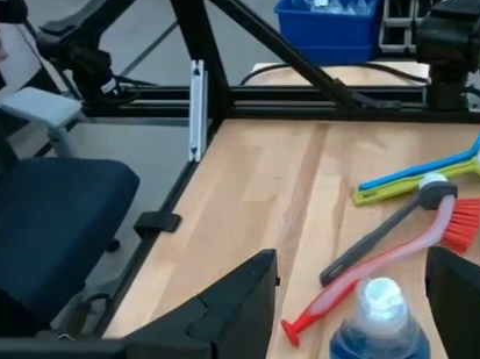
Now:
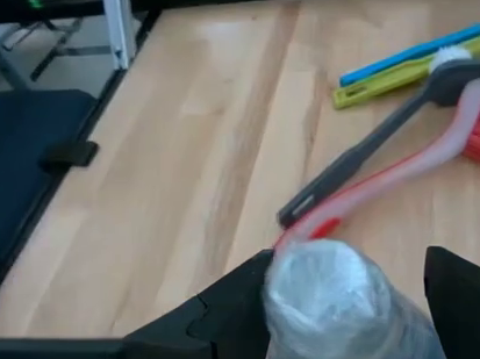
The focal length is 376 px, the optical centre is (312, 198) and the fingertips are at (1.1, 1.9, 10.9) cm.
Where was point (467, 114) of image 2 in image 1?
[443, 217]
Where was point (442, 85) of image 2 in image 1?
[427, 196]
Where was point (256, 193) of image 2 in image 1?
[301, 261]
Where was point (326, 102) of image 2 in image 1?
[348, 200]
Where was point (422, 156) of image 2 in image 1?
[414, 242]
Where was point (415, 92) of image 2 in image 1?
[410, 199]
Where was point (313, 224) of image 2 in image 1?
[341, 286]
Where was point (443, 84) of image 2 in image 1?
[428, 196]
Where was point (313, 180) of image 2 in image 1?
[342, 254]
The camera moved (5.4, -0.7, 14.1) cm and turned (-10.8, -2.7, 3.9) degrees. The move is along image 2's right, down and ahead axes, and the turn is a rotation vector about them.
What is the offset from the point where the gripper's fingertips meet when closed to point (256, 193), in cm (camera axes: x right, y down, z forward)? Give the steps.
Same point in image 1: (301, 261)
Lens distortion: small
With the camera's turn undone = (301, 261) rotated by (10.8, 2.7, -3.9) degrees = (321, 190)
Parallax in x = 321 - 256 = 65 px
Pixels from centre = 321 - 312 = 9 px
Depth = (focal length * move right - pixels from centre * move ahead) / parallax = (376 * 5.4 - 9 * 14.1) / 65 = (2030.4 - 126.9) / 65 = 1903.5 / 65 = 29.3 cm
Right of the camera = (x - centre x) * depth / focal length = (256 - 312) * 29.3 / 376 = -4.4 cm
Down from the camera = (y - centre y) * depth / focal length = (193 - 198) * 29.3 / 376 = -0.4 cm
Offset = (right, down, depth) - fingertips = (-4.4, -0.4, 29.3) - (1.1, 1.9, 10.9) = (-5.5, -2.3, 18.4) cm
Is that point where the fingertips would close? no
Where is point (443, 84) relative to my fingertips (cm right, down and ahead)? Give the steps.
Same point in image 1: (428, 196)
Lens distortion: small
With the camera's turn undone = (428, 196) rotated by (10.8, 2.7, -3.9) degrees = (448, 115)
Parallax in y = 115 - 84 = 31 px
Pixels from centre = 115 - 198 = -83 px
Depth = (focal length * move down - pixels from centre * move ahead) / parallax = (376 * (-0.7) - (-83) * 14.1) / 31 = (-263.2 - (-1170.3)) / 31 = 907.1 / 31 = 29.3 cm
Right of the camera = (x - centre x) * depth / focal length = (443 - 312) * 29.3 / 376 = 10.2 cm
Down from the camera = (y - centre y) * depth / focal length = (84 - 198) * 29.3 / 376 = -8.9 cm
Offset = (right, down, depth) - fingertips = (10.2, -8.9, 29.3) - (1.1, 1.9, 10.9) = (9.1, -10.8, 18.4) cm
Is that point where the fingertips would close? no
